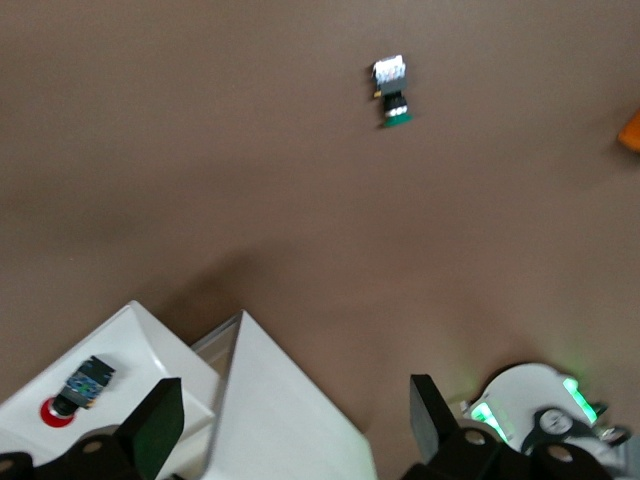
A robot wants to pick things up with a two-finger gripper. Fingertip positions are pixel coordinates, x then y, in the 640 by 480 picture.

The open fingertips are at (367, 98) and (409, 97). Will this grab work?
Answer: Yes

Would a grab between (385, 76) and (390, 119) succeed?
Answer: No

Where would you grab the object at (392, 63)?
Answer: [[366, 97], [411, 87]]

